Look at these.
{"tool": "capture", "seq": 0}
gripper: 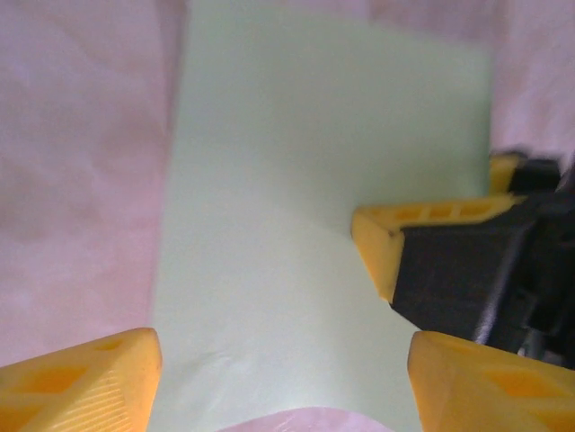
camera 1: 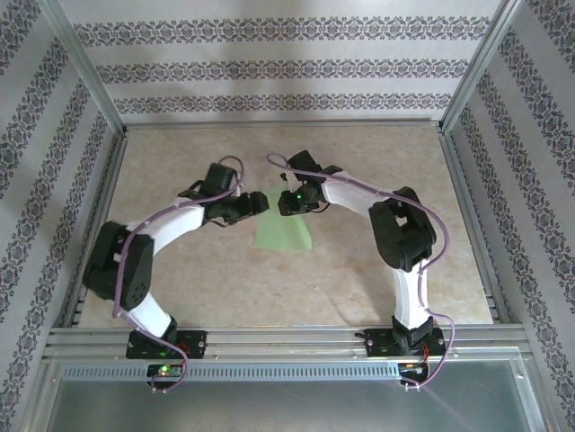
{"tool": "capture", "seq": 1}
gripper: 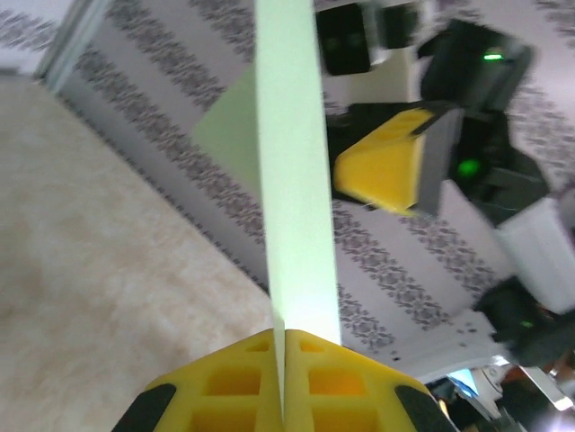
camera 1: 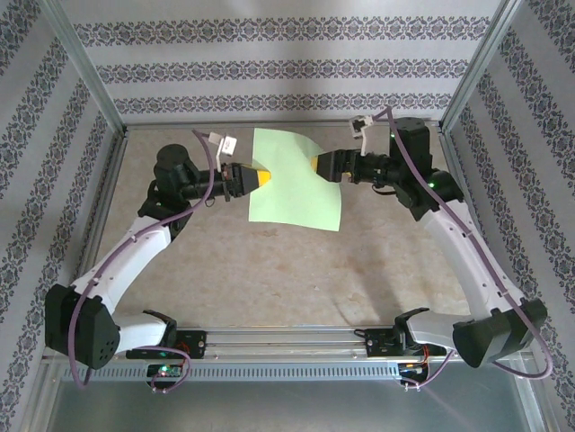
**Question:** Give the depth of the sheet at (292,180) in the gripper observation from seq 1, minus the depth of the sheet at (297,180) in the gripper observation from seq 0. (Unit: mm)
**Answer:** -64 mm.

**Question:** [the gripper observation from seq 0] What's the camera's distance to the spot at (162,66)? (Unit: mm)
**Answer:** Around 141 mm.

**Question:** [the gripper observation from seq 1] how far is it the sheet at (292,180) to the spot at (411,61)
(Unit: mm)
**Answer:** Around 151 mm.

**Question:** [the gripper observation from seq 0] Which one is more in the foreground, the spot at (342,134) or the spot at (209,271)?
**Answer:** The spot at (209,271).

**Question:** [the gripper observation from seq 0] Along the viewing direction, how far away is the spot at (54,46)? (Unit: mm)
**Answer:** Around 120 mm.

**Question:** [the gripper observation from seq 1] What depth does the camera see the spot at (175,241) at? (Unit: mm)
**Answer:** Around 663 mm.

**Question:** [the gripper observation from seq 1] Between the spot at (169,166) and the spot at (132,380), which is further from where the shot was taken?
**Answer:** The spot at (169,166).

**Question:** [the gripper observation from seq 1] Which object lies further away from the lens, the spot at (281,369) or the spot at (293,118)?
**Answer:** The spot at (293,118).

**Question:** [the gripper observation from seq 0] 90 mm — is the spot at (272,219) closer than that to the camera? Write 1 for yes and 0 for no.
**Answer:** 0

